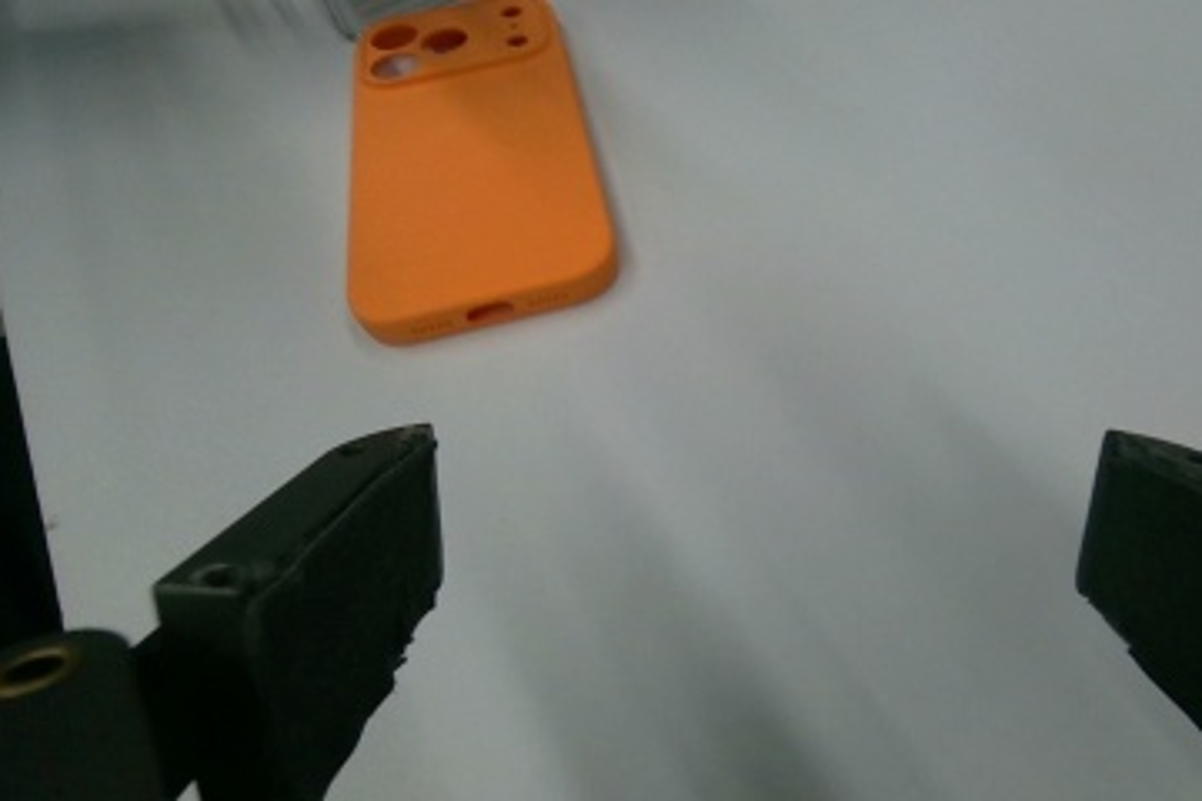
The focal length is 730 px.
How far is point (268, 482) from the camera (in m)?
0.181
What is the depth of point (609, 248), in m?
0.199
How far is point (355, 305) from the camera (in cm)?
19.6
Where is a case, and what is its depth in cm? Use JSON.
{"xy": [472, 165], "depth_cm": 22.1}
